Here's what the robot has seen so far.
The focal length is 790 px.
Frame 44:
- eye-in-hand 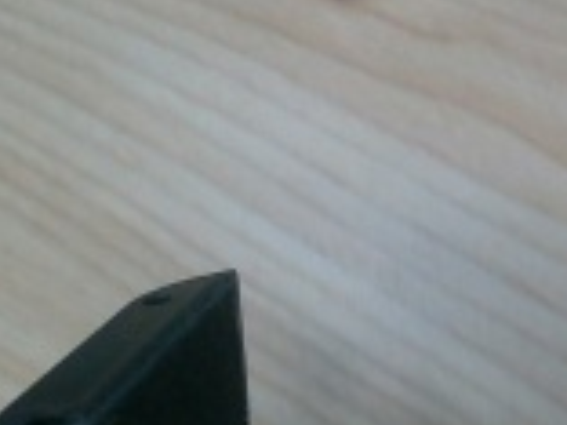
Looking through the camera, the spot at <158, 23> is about 18.9 cm away.
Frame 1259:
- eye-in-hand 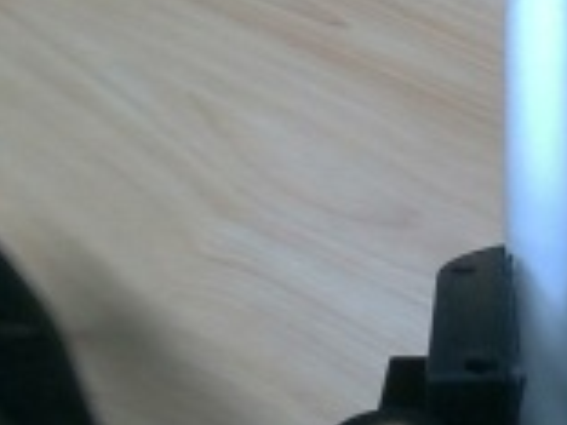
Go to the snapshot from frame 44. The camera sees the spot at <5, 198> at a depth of 16.8 cm.
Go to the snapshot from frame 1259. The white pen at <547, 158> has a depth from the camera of 9.9 cm.
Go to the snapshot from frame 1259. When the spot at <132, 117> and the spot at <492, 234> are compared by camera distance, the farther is the spot at <132, 117>.
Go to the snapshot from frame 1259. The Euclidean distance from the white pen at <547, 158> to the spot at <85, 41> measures 26.1 cm.
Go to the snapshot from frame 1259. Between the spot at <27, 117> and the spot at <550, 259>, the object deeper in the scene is the spot at <27, 117>.
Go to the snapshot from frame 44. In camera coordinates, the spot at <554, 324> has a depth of 12.8 cm.
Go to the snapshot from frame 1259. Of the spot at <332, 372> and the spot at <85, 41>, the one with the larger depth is the spot at <85, 41>.
